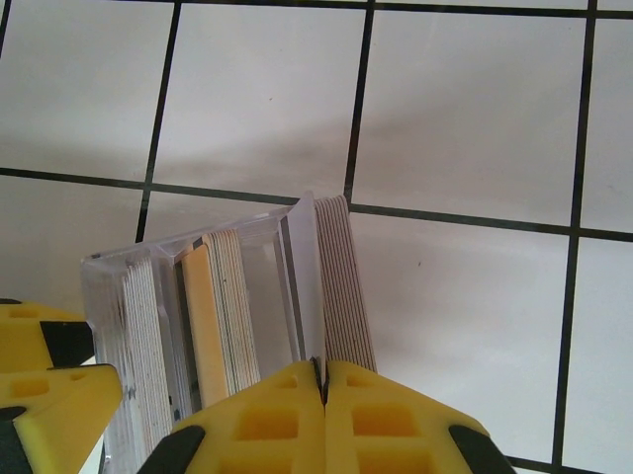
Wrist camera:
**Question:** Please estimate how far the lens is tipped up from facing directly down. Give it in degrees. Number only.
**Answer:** 9

